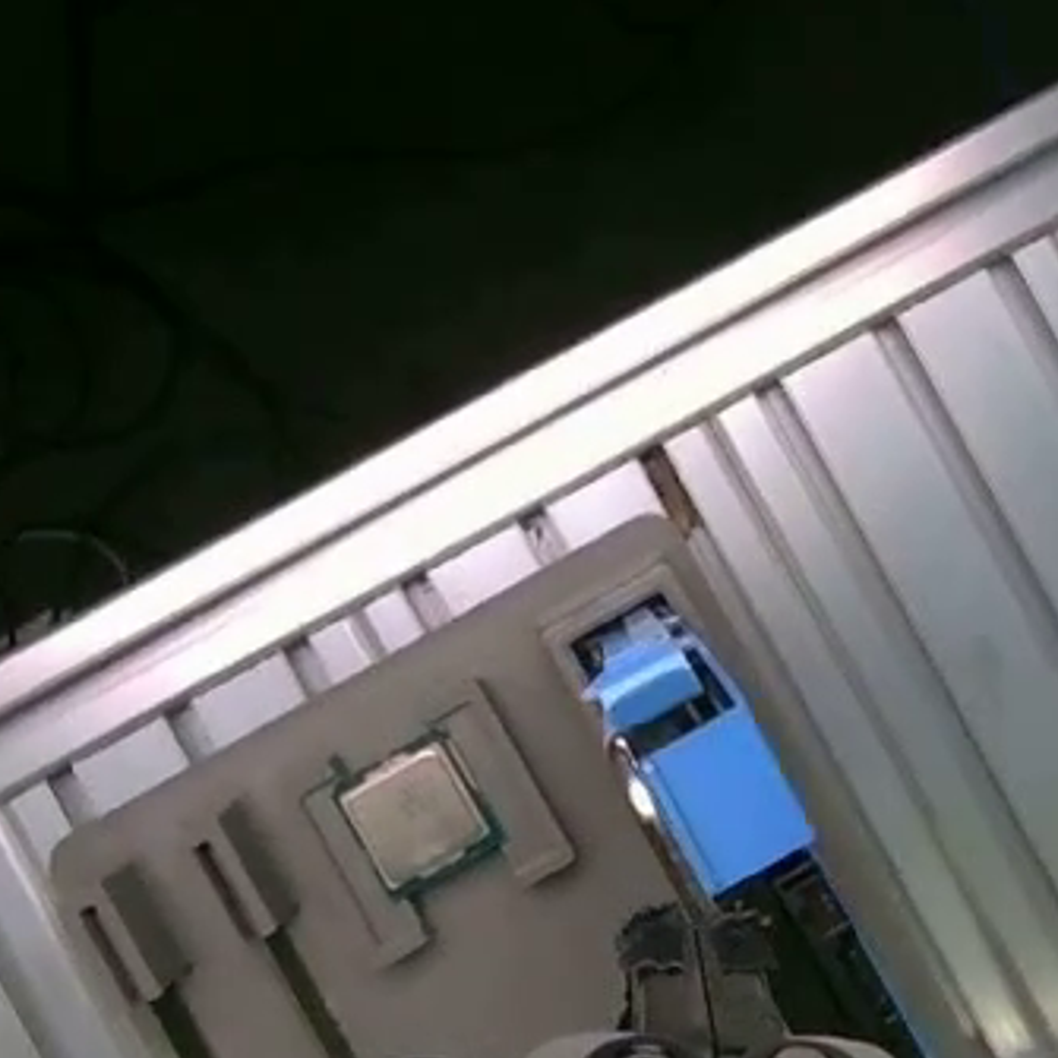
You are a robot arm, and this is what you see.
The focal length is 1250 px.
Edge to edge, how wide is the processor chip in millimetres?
That'd be about 33 mm.
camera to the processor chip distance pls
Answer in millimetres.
349 mm, roughly.
